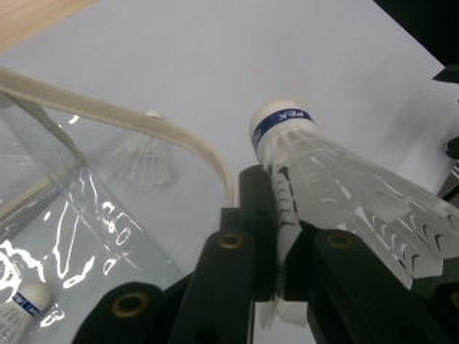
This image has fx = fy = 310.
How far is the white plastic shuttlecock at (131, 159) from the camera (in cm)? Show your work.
True size: about 6.2 cm
Edges: (111, 159), (169, 159)
Apparent size = 169 - 111 = 58 px
Distance = focal length * true size / apparent size = 310 * 6.2 / 58 = 33.1 cm
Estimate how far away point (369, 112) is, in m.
0.445
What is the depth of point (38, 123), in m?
0.216
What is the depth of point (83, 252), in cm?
30.5
